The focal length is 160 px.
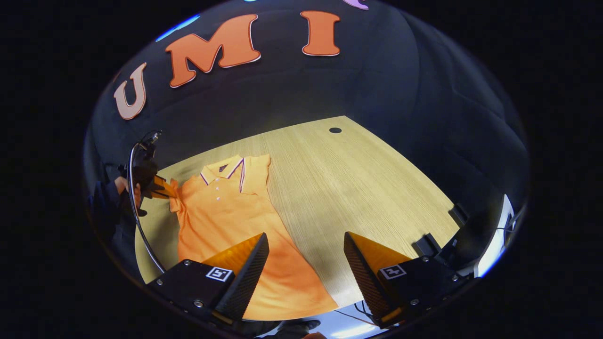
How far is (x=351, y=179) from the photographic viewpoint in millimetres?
393

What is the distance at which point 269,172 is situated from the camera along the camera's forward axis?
446mm

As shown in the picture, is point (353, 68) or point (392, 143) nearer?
point (353, 68)

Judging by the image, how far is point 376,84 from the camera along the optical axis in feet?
1.78

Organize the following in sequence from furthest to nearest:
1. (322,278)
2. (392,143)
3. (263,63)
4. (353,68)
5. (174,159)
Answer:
(392,143)
(174,159)
(353,68)
(263,63)
(322,278)

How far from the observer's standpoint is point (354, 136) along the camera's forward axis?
22.01 inches

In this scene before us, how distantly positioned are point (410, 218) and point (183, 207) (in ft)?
2.06

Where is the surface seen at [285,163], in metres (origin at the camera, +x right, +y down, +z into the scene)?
(-0.053, -0.037, 0.472)

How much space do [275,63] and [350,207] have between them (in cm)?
57.4

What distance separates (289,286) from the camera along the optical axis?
0.20 metres

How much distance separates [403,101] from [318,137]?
1.859ft

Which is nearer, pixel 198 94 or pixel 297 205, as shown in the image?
pixel 297 205

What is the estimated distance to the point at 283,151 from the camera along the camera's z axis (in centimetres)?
52.3

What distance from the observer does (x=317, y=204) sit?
0.34 m

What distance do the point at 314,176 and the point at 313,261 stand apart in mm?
251

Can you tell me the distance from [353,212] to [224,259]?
290 millimetres

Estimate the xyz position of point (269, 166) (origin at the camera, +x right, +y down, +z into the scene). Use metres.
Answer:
(-0.102, -0.025, 0.466)

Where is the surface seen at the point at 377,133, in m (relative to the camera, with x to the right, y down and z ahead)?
(0.427, -0.259, 0.763)

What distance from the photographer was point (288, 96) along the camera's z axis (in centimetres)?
53.4

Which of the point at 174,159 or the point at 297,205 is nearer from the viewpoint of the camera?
the point at 297,205

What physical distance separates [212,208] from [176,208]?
16.4 cm

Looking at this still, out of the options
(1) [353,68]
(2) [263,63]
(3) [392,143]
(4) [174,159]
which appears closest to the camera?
(2) [263,63]

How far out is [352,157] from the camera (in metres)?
0.46
